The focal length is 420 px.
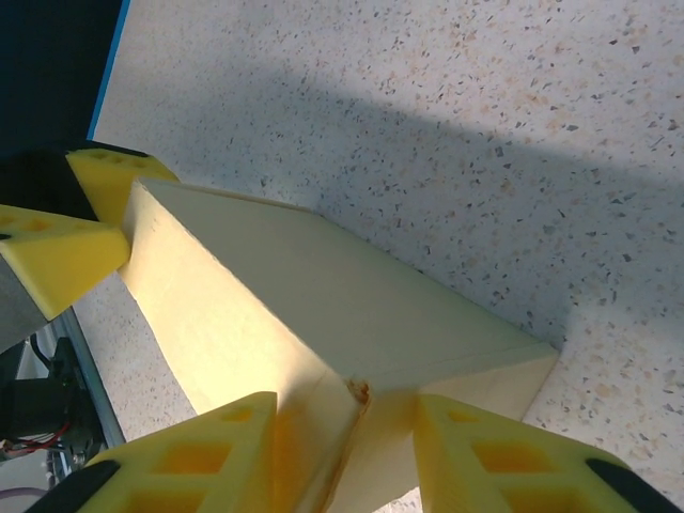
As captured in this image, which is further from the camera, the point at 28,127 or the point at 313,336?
the point at 28,127

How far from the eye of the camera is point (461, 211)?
184mm

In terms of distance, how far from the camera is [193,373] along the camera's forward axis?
128 millimetres

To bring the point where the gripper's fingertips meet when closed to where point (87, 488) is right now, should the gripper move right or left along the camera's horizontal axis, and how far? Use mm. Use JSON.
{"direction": "left", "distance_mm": 37}

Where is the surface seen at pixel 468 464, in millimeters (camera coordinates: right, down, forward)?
(19, 31, 63)

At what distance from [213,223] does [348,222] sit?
9.3 cm

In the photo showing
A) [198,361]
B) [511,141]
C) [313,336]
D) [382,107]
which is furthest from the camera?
[382,107]

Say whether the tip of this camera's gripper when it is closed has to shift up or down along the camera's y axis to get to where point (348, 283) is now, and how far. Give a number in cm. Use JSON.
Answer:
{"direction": "up", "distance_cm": 2.7}

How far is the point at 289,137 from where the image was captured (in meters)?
0.277

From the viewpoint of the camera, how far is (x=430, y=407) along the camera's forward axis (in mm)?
83

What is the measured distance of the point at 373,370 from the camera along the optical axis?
8.9 centimetres

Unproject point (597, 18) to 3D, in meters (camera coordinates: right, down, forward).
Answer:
(0.095, -0.091, 0.155)

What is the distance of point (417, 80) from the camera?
21.0 centimetres

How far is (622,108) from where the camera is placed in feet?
0.479

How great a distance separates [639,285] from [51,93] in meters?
0.764

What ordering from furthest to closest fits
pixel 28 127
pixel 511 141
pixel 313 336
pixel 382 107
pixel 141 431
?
pixel 28 127 → pixel 141 431 → pixel 382 107 → pixel 511 141 → pixel 313 336

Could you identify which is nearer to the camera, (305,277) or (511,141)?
(305,277)

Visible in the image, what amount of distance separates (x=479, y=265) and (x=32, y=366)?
0.758 m

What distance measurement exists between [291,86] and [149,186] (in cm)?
15.3

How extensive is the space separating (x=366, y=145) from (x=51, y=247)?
153mm

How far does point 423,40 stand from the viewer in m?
0.211

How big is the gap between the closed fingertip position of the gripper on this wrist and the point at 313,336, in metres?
0.019

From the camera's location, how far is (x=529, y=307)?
0.159 m

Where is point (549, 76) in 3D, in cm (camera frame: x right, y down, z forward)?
(8.2, -7.3, 16.5)

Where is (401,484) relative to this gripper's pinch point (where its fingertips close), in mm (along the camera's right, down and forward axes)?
(14, 24, 16)

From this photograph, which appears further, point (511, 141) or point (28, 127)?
point (28, 127)
